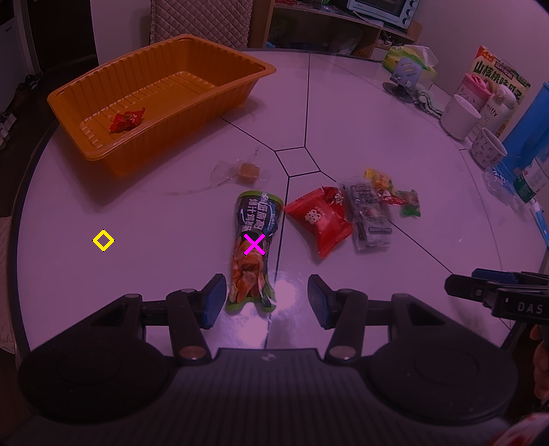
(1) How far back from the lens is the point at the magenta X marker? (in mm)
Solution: 213
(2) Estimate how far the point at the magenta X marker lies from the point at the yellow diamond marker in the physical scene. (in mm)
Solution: 152
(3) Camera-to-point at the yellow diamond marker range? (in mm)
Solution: 216
